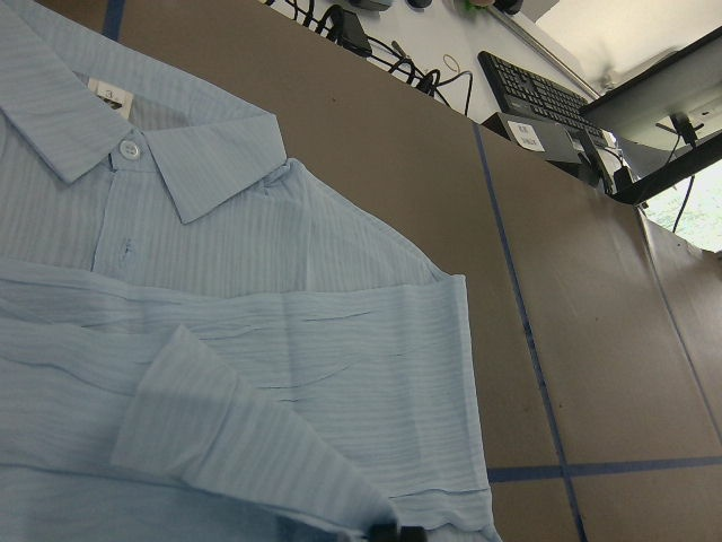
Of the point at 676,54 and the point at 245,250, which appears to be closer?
the point at 245,250

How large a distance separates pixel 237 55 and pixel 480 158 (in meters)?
0.305

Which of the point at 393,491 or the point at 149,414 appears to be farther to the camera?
the point at 393,491

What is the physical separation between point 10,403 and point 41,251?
0.075m

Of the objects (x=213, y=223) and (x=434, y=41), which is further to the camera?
(x=434, y=41)

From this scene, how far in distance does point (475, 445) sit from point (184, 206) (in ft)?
0.839

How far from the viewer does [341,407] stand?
1.084 feet

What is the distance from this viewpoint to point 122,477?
0.769ft

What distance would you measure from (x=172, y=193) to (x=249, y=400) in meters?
0.143

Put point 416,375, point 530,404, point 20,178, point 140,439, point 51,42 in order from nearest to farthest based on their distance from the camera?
point 140,439, point 20,178, point 51,42, point 416,375, point 530,404

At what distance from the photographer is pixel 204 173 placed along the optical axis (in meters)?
0.337

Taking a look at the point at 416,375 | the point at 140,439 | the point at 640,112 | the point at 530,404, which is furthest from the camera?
the point at 640,112

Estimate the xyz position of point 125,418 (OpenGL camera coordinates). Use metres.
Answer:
(-0.109, -0.066, -0.241)

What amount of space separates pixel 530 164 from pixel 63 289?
1.930 feet

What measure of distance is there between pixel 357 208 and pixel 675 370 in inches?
21.42

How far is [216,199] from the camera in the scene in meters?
0.335

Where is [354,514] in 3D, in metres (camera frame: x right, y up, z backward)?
(-0.003, -0.090, -0.196)

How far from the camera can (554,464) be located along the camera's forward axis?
0.449 m

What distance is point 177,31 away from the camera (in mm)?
382

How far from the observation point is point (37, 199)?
265mm

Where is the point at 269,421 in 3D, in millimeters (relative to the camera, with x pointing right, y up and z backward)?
(-41, -66, -235)

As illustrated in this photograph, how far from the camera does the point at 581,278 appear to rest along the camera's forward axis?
640mm

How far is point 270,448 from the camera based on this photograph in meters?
0.227
